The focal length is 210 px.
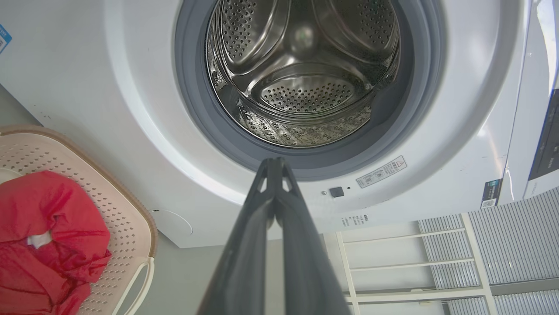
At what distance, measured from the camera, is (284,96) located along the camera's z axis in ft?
2.418

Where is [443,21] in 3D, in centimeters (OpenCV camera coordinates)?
(17.4, -13.9, 22.2)

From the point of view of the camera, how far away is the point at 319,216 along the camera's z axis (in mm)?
405

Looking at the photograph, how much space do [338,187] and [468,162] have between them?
19.1 centimetres

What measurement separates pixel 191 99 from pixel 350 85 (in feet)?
1.743

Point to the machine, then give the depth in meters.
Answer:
[131,131], 0.341 meters

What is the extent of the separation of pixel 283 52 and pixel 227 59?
0.175 m

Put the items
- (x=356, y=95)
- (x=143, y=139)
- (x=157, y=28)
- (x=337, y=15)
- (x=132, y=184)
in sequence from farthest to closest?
(x=356, y=95), (x=337, y=15), (x=132, y=184), (x=143, y=139), (x=157, y=28)

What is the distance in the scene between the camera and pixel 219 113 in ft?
1.271

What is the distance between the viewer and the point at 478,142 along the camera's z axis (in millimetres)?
279

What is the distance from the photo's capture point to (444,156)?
30.5 cm

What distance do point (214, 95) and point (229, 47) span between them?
33.4cm

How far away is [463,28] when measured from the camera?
22.3 cm

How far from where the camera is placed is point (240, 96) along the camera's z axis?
2.290ft

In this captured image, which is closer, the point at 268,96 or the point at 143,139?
the point at 143,139

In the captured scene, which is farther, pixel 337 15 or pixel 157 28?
pixel 337 15

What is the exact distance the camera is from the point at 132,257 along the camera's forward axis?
1.263 ft

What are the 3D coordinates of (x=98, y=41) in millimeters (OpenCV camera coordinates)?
(-233, -139, 263)
